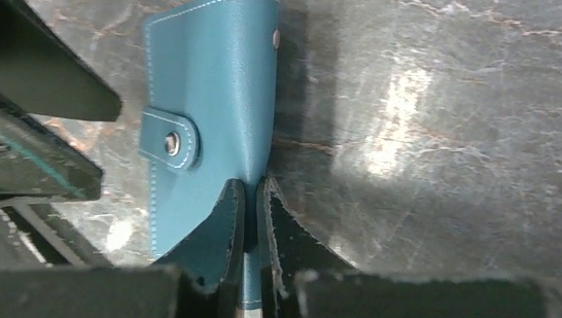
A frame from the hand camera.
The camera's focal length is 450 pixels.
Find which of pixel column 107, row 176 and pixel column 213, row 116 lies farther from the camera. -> Pixel column 107, row 176
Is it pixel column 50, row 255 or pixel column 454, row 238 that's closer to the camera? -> Pixel column 454, row 238
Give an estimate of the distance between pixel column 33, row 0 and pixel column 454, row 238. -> ~28.3 cm
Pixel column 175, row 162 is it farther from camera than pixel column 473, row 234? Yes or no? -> Yes
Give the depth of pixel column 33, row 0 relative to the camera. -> ~27.4 cm
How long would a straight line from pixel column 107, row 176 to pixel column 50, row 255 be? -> ~8.4 cm
